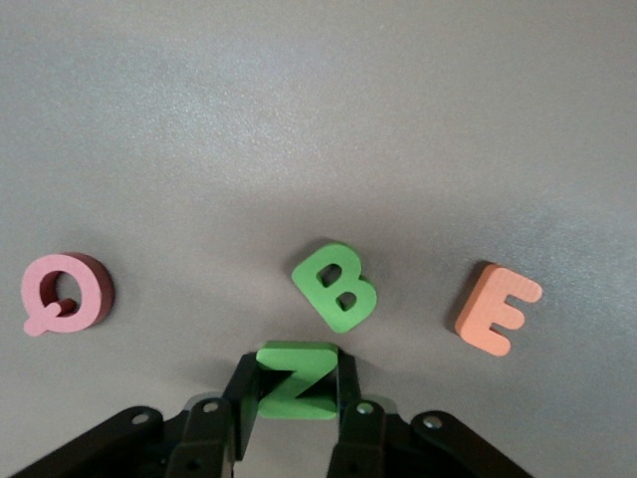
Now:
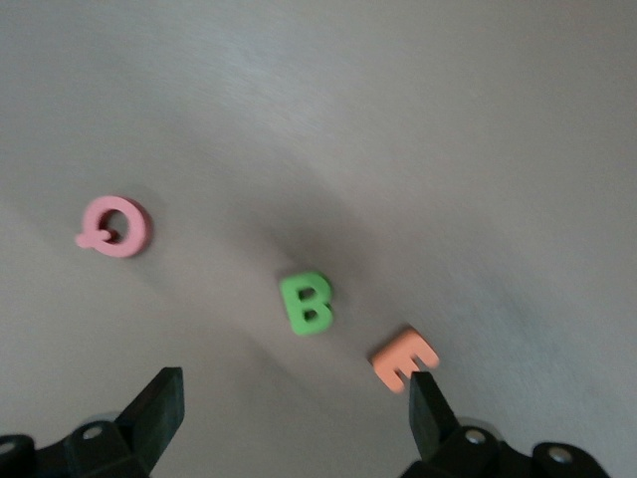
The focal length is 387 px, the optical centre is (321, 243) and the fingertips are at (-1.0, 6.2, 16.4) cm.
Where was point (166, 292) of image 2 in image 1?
[159, 349]
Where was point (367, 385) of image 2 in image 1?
[461, 363]
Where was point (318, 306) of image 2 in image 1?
[351, 284]
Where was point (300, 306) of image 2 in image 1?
[329, 294]
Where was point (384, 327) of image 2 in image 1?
[453, 278]
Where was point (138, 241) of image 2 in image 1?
[99, 299]
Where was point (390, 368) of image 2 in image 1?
[483, 327]
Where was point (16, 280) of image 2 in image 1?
out of view
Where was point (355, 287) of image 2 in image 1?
[390, 241]
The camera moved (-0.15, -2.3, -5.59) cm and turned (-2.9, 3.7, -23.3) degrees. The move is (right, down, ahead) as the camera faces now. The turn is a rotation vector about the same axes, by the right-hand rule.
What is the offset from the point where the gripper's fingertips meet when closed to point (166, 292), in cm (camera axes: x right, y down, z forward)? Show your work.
Match in image 1: (159, 349)
Lens distortion: small
Without the rotation = (159, 349) rotated by (2.9, -3.7, 23.3) degrees = (105, 253)
Shift in x = 105 − 166 = -61 px
Pixels from centre = 105 − 321 = -216 px
Depth = (focal length × move right − pixels from centre × move ahead) ÷ shift = (387 × (-0.15) − (-216) × (-5.59)) ÷ (-61) = (-58.05 − 1207.44) ÷ (-61) = -1265.49 ÷ (-61) = 20.7 cm
Right of the camera = (x − centre x) × depth ÷ focal length = (166 − 321) × 20.7 ÷ 387 = -8.3 cm
Down from the camera = (y − centre y) × depth ÷ focal length = (292 − 243) × 20.7 ÷ 387 = 2.6 cm
Offset = (right, down, depth) − fingertips = (-8.3, 2.6, 20.7) − (-1.0, 6.2, 16.4) = (-7.3, -3.6, 4.3) cm
Would the fingertips close on that exact spot? no
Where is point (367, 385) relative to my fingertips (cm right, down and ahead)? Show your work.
Match in image 1: (461, 363)
Lens distortion: small
Without the rotation = (461, 363) rotated by (2.9, -3.7, 23.3) degrees = (379, 379)
Shift in x = 379 − 367 = 12 px
Pixels from centre = 379 − 321 = 58 px
Depth = (focal length × move right − pixels from centre × move ahead) ÷ shift = (387 × (-0.15) − 58 × (-5.59)) ÷ 12 = (-58.05 − (-324.22)) ÷ 12 = 266.17 ÷ 12 = 22.2 cm
Right of the camera = (x − centre x) × depth ÷ focal length = (367 − 321) × 22.2 ÷ 387 = 2.6 cm
Down from the camera = (y − centre y) × depth ÷ focal length = (385 − 243) × 22.2 ÷ 387 = 8.1 cm
Offset = (right, down, depth) − fingertips = (2.6, 8.1, 22.2) − (-1.0, 6.2, 16.4) = (3.6, 1.9, 5.8) cm
Would the fingertips close on that exact spot? no
